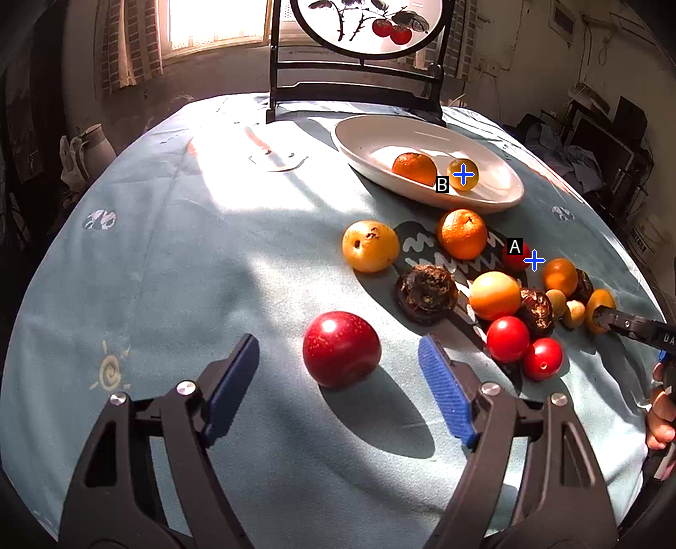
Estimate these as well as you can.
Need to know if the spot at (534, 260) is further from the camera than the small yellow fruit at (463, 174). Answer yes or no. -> No.
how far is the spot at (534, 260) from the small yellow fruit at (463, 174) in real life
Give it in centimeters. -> 12.3 centimetres.
